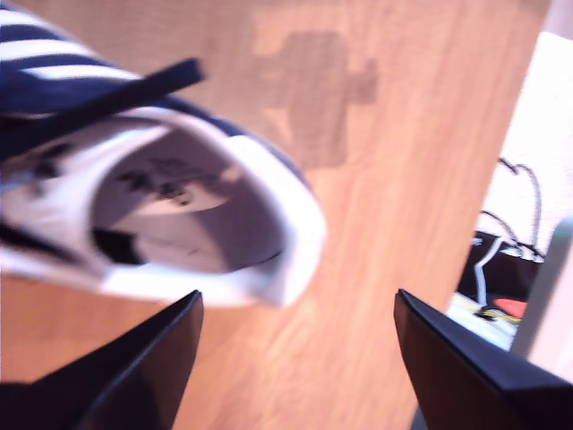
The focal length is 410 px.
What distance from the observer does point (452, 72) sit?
9.50 inches

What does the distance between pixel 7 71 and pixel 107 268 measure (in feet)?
0.268

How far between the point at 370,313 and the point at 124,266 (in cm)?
15.9

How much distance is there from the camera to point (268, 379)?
0.259 m

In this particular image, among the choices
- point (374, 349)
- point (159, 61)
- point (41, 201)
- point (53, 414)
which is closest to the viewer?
point (53, 414)

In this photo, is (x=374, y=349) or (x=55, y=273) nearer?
(x=55, y=273)

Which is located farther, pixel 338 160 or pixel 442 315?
pixel 338 160

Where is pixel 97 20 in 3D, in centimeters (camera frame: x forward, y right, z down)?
(21.8, -10.4, -10.4)

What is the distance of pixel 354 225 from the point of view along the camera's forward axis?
0.252m

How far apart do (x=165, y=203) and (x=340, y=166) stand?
0.103 metres

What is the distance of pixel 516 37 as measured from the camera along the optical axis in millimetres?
241

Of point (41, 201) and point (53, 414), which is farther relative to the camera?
point (41, 201)

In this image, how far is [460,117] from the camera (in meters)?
0.246

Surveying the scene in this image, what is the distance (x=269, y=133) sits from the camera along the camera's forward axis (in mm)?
237

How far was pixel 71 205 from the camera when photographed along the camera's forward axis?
0.152 metres

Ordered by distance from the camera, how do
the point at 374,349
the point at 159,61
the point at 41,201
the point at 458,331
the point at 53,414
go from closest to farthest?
the point at 53,414, the point at 458,331, the point at 41,201, the point at 159,61, the point at 374,349

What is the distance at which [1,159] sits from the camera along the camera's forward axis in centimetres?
14.3

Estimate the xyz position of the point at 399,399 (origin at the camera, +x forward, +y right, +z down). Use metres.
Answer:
(0.276, 0.073, 0.125)

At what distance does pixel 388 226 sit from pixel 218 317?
0.120 metres

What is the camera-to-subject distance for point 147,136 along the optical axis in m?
0.162

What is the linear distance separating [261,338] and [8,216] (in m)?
0.156

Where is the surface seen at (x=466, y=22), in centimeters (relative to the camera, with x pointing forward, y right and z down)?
(23.7, 10.1, -11.1)

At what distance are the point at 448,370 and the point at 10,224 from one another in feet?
0.509
